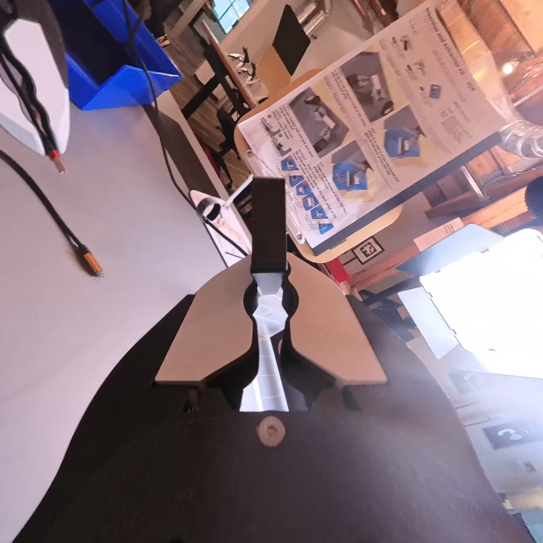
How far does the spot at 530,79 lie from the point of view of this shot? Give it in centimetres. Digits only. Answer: 224.5
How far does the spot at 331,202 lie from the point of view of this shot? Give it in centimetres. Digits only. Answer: 46.6
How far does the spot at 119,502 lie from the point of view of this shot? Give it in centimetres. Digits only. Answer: 4.0
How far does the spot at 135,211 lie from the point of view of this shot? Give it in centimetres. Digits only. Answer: 34.3
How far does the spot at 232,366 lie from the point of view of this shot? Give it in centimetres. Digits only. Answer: 6.7
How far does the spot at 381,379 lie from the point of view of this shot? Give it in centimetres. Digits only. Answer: 6.4
